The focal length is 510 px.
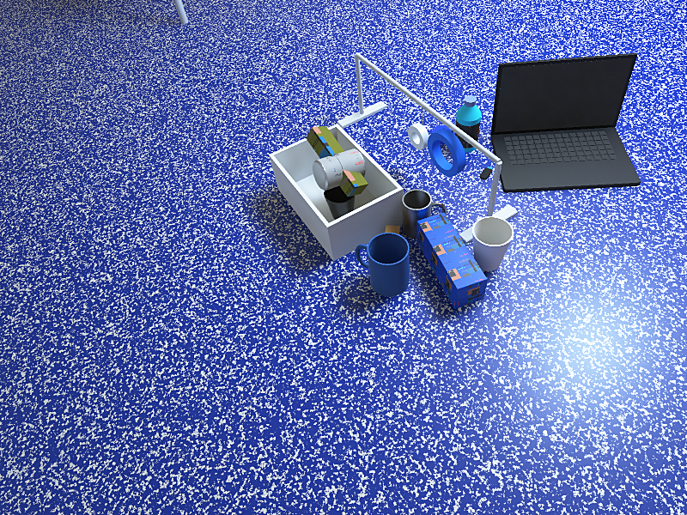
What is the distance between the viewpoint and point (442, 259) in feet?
3.58

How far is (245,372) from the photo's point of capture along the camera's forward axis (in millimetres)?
1056

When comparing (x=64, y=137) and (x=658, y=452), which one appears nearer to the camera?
(x=658, y=452)

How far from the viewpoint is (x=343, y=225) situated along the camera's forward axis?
1.14 m

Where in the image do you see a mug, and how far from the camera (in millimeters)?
(387, 252), 1149 millimeters

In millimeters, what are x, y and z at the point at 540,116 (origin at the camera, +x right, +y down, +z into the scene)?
(524, -376, 1370)

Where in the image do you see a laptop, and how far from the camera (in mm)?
(562, 124), 1383 mm

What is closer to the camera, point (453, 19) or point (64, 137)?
point (64, 137)

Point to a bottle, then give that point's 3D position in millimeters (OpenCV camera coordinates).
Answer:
(469, 121), at (322, -349, 1319)

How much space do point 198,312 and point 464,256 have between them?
1.966 feet

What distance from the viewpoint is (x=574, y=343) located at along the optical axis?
1.02m

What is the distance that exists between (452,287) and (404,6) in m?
1.33

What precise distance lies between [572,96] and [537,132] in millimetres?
123

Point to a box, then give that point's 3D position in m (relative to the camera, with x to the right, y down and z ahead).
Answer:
(451,260), at (0.227, 0.006, 1.086)

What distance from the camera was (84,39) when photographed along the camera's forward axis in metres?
2.04

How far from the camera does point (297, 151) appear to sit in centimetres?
132.2

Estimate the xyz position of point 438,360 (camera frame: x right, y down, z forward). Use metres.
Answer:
(0.190, 0.205, 1.029)

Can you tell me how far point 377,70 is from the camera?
52.14 inches

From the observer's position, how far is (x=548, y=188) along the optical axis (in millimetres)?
1273

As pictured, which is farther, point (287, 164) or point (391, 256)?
point (287, 164)

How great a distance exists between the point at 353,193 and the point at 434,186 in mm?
244
